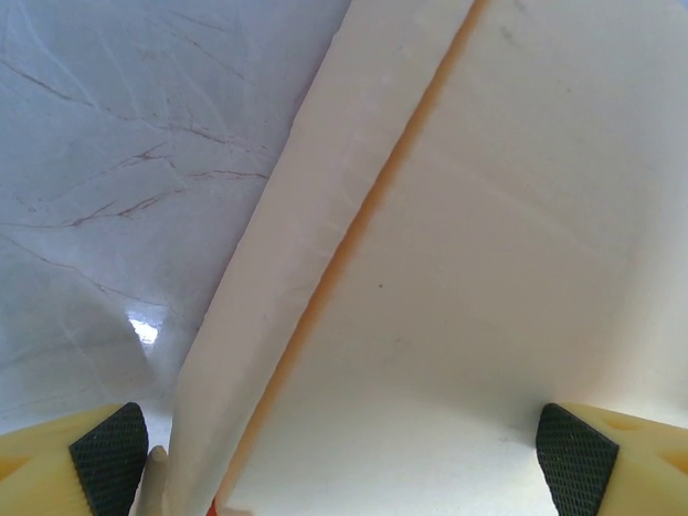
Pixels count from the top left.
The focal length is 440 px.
Q: Looking at this photo, is the spot at pixel column 190, row 309 farther from the camera than the spot at pixel column 257, row 355?
A: yes
Q: Looking at this photo, is the spot at pixel column 22, row 48 farther from the camera than the spot at pixel column 454, row 349?
A: no
Q: Camera-to-spot at pixel column 130, row 130 range in cm? Round it. Number only.
A: 8
Q: Estimate the real-world distance between the spot at pixel column 22, row 48 and the spot at pixel column 130, row 130. Measure in cm. Round it. Number only.
A: 2
